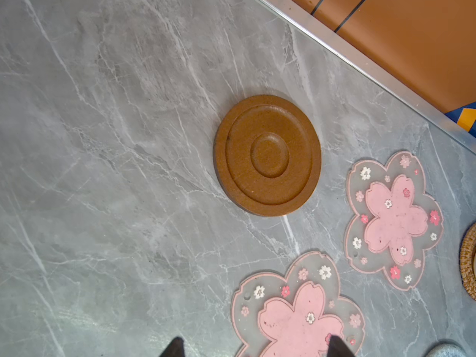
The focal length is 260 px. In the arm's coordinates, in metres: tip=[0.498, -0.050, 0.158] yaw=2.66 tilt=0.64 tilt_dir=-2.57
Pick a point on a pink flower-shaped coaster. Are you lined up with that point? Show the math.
Pink flower-shaped coaster: at (292, 325)
Going straight down, the gripper lands at: (198, 280)
Offset right in the picture: about 0.091 m
Offset up in the picture: about -0.047 m
Picture right, in the arm's axes = (cos(yaw), sin(yaw)) = (cos(2.66), sin(2.66)) = (-0.886, 0.463)
Picture up, in the arm's axes = (-sin(yaw), cos(yaw)) = (-0.463, -0.886)
Move = offset right * picture right + offset up * picture up = 0.091 * (-0.886, 0.463) + (-0.047) * (-0.463, -0.886) = (-0.059, 0.084) m
Target = tip + move = (0.498, -0.050) + (-0.059, 0.084) = (0.439, 0.034) m
Distance to move = sqrt((-0.059)^2 + 0.084^2) = 0.103 m
Lined up (within 0.02 m)? 0.103 >= 0.02, so no
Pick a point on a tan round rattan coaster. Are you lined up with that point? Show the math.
Tan round rattan coaster: at (468, 257)
Going straight down, the gripper lands at: (198, 280)
Offset right in the picture: about 0.350 m
Offset up in the picture: about 0.004 m
Picture right, in the arm's axes = (cos(yaw), sin(yaw)) = (cos(2.66), sin(2.66)) = (-0.886, 0.463)
Picture up, in the arm's axes = (-sin(yaw), cos(yaw)) = (-0.463, -0.886)
Move = offset right * picture right + offset up * picture up = 0.350 * (-0.886, 0.463) + 0.004 * (-0.463, -0.886) = (-0.312, 0.159) m
Target = tip + move = (0.498, -0.050) + (-0.312, 0.159) = (0.186, 0.109) m
Distance to move = sqrt((-0.312)^2 + 0.159^2) = 0.350 m
Lined up (within 0.02 m)? 0.350 >= 0.02, so no
